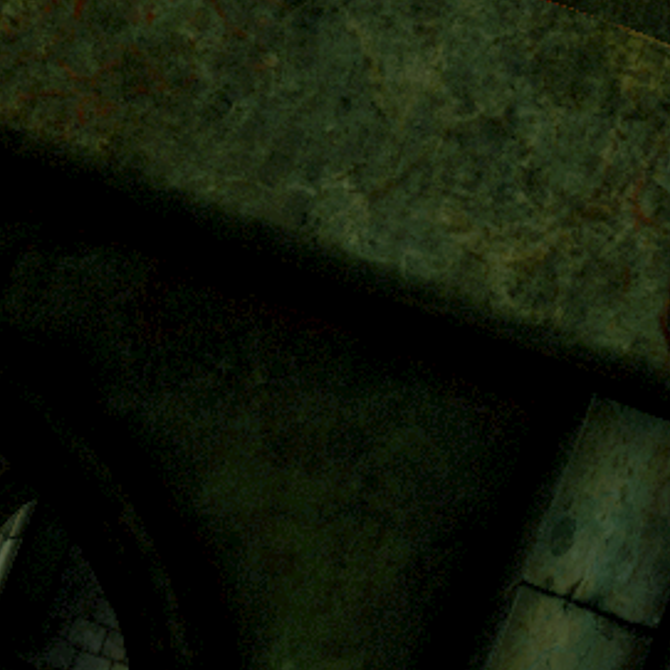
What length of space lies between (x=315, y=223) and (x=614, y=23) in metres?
0.82

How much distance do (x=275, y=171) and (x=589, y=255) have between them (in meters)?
0.75

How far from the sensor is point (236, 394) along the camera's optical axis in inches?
78.2

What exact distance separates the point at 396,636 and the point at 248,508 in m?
0.49

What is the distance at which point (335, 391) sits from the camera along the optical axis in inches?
79.6

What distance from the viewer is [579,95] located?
2.07 meters

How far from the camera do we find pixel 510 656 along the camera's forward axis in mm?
1885

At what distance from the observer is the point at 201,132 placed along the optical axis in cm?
194

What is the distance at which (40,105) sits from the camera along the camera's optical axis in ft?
6.21

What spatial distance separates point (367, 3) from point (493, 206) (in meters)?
0.55

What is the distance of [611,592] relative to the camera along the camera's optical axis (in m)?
1.95

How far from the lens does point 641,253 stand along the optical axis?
79.3 inches

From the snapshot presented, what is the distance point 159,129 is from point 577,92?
37.9 inches

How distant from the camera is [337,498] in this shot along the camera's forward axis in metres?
1.97

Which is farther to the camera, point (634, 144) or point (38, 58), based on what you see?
point (634, 144)

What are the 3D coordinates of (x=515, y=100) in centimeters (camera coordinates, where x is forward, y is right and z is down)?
(204, 39, -50)

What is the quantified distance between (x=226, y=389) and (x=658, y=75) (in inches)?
48.1

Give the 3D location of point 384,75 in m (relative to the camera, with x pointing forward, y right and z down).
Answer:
(2.02, 0.09, -0.57)

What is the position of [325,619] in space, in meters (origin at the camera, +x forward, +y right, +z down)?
(1.90, -0.03, 0.72)
